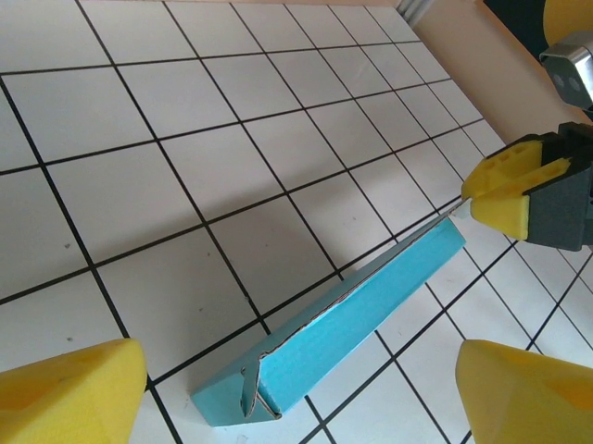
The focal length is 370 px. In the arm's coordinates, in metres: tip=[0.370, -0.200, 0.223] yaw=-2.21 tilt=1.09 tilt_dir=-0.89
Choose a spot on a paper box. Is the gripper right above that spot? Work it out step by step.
Paper box: at (271, 378)
Spot straight below the gripper: (168, 418)
Offset right in the picture ≈ 0.024 m
Offset up in the picture ≈ 0.009 m
Picture right, in the arm's axes = (cos(yaw), sin(yaw)) = (cos(-2.21), sin(-2.21)) = (-0.597, -0.803)
Picture up, in the arm's axes = (-sin(yaw), cos(yaw)) = (0.803, -0.597)
Move = offset right * picture right + offset up * picture up = 0.024 * (-0.597, -0.803) + 0.009 * (0.803, -0.597) = (-0.007, -0.025) m
Goal = tip + move = (0.370, -0.200) + (-0.007, -0.025) = (0.363, -0.225) m
Distance to move = sqrt((-0.007)^2 + (-0.025)^2) = 0.026 m
Lined up (within 0.02 m)? 0.026 >= 0.02, so no
